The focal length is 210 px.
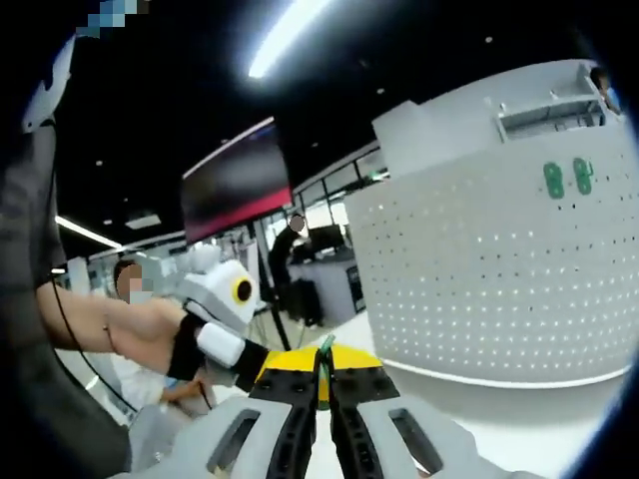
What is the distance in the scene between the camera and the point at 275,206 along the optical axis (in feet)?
2.193

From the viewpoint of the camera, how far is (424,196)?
280 millimetres

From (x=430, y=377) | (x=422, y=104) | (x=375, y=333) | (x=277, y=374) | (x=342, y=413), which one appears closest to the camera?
(x=342, y=413)

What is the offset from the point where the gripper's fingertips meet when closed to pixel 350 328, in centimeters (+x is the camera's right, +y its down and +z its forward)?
(7.7, 20.7, 51.1)

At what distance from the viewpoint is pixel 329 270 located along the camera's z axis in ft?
8.421

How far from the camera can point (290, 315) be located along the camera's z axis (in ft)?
9.481

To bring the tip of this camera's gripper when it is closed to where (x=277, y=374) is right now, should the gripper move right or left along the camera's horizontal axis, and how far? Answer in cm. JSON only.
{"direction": "left", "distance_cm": 3.0}

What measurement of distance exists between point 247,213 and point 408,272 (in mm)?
584

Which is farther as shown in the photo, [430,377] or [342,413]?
[430,377]

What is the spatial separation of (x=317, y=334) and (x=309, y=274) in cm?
83.5

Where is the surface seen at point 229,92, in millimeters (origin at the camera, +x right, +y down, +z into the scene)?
(-986, -1622, 1616)

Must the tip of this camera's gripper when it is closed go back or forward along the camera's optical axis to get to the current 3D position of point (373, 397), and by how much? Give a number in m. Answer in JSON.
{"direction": "back", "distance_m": 0.070}

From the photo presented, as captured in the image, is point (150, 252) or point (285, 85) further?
point (150, 252)

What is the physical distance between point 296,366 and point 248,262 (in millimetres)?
817

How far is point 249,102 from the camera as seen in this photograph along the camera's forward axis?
1898 millimetres

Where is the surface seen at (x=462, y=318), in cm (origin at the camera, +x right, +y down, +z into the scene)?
(21.7, 11.2, 26.3)

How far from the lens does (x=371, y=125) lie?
2915 mm

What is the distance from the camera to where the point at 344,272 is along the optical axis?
239.2cm

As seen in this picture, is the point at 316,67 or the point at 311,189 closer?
the point at 316,67

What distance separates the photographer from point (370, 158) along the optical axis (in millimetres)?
3656

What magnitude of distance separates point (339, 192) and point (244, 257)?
12.567 feet

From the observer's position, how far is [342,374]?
0.074 meters

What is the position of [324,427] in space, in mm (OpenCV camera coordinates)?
(3, 304, 259)

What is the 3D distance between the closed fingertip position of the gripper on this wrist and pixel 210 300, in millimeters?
115

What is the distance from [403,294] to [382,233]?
116 millimetres

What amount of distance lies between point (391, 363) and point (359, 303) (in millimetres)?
2072

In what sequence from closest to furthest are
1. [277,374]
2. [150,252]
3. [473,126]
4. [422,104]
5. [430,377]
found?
[277,374] → [430,377] → [473,126] → [422,104] → [150,252]
